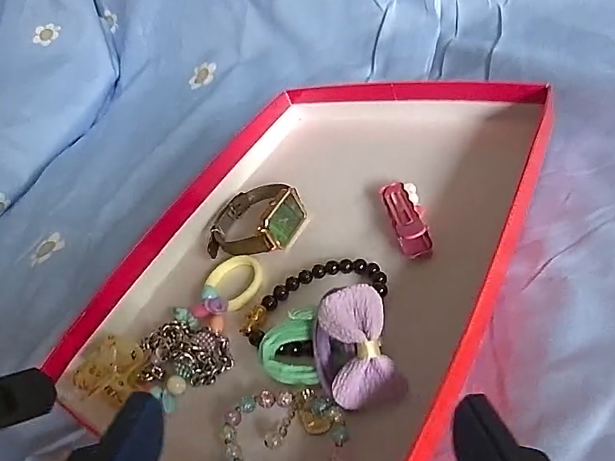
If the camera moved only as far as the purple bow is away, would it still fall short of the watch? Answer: Yes
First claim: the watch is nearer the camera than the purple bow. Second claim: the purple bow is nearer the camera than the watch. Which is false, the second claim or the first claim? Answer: The first claim
